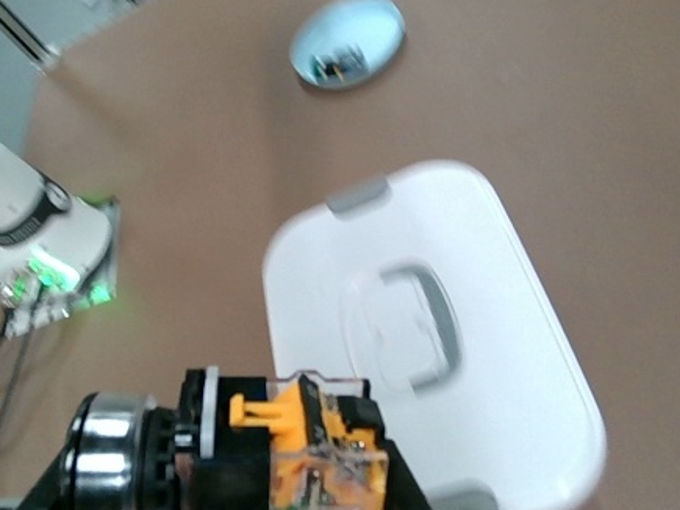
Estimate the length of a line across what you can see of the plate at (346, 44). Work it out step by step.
Physical size ≈ 18.7 cm
Opposite edges: (297, 73), (398, 11)
Apparent size = √((398 - 297)² + (73 - 11)²) = 119 px
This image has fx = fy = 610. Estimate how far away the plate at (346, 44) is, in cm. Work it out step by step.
Distance from the camera = focal length · physical size / apparent size = 610 · 18.7 / 119 = 95.9 cm
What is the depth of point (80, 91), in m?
1.30
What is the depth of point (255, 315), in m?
0.79
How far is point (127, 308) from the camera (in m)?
0.90
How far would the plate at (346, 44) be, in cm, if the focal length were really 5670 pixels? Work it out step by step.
Distance from the camera = focal length · physical size / apparent size = 5670 · 18.7 / 119 = 891.0 cm
